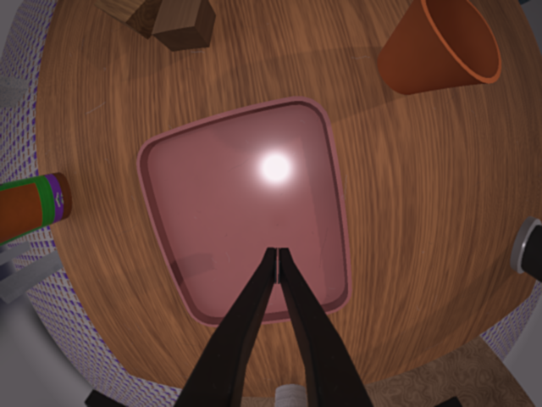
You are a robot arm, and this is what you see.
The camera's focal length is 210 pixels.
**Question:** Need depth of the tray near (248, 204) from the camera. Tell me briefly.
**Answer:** About 0.161 meters.

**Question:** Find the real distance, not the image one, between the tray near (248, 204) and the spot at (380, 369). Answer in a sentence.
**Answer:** I'd say 0.293 meters.

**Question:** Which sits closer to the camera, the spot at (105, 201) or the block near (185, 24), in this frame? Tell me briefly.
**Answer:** Looks like the block near (185, 24).

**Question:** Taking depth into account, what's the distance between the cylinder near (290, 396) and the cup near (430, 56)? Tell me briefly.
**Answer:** Straight line: 0.357 meters.

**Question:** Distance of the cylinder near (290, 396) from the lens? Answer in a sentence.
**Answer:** It's about 0.197 meters away.

